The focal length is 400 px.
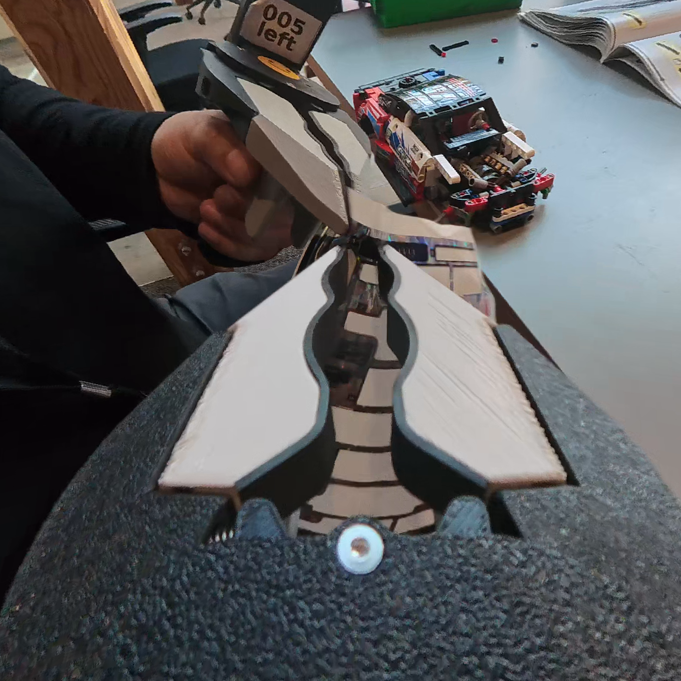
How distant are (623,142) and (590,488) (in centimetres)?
47.9

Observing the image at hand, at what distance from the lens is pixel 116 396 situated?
0.808ft

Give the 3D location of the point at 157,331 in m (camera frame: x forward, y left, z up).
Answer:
(0.311, 0.135, 0.010)

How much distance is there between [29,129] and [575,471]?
1.333 feet

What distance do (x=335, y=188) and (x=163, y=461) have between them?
114 mm

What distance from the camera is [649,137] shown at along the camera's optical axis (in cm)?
38.7

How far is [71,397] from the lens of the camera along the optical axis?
0.224 meters

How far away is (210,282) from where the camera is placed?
492mm

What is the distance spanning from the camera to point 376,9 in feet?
2.236

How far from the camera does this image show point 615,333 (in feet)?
0.869

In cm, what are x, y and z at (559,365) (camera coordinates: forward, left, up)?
(26.0, -14.4, -1.5)

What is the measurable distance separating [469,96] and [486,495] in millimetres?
398

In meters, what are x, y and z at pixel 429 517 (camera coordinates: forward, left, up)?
(0.175, -0.037, -0.071)

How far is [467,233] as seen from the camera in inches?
6.11

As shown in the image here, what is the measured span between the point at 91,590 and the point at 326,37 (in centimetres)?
90.7

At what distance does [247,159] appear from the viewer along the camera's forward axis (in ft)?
0.616

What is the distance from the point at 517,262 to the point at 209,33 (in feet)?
13.360

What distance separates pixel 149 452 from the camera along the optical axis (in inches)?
2.84
